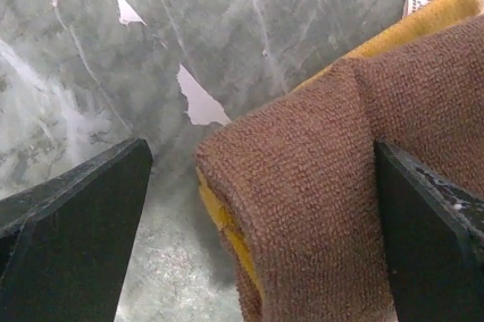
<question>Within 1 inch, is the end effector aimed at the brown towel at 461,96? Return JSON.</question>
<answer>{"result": false}</answer>
